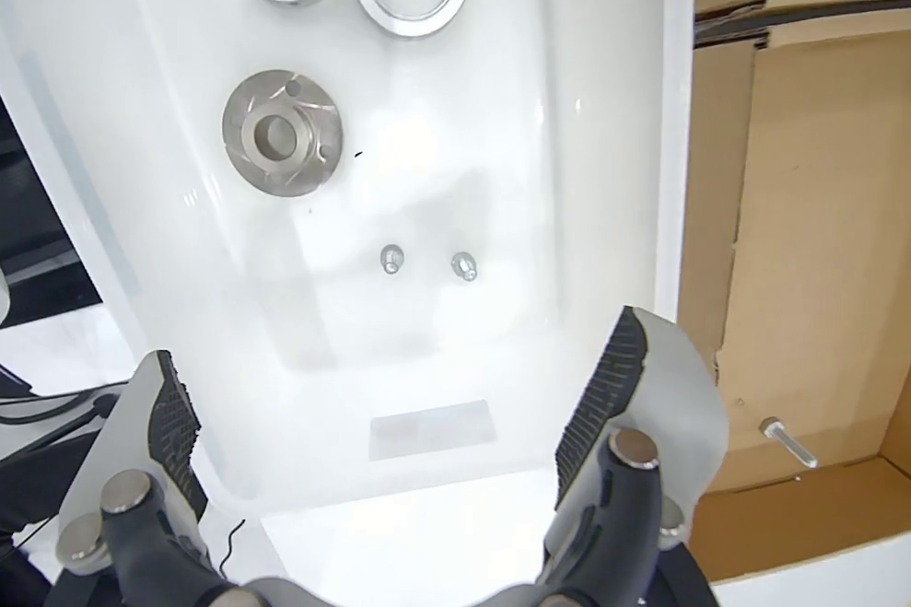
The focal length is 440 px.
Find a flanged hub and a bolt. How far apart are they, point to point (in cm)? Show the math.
Flanged hub: pixel (282, 133), depth ≈ 19.5 cm
Bolt: pixel (787, 440), depth ≈ 28.2 cm
Difference in the image plane ≈ 35.8 cm
Depth difference = 28.2 − 19.5 = 8.7 cm
Total distance = √(difference in the image plane² + depth difference²) = √(35.8² + 8.7²) = 36.8 cm
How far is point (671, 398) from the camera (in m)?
0.088
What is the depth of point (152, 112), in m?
0.208
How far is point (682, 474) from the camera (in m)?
0.083
